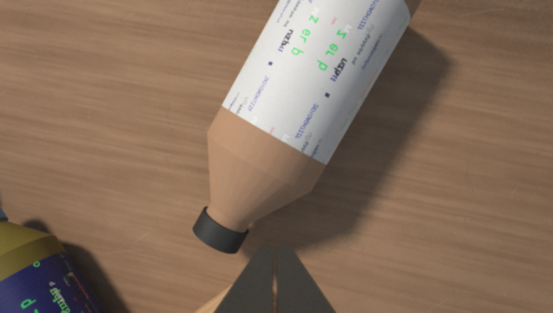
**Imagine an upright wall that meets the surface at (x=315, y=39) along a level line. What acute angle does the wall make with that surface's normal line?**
0°.

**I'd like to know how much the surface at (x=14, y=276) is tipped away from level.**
47°.

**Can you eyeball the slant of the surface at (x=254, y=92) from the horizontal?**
28°.

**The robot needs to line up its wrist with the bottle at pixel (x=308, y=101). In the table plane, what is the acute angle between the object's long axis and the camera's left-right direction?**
60°.

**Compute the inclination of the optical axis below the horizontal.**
83°.

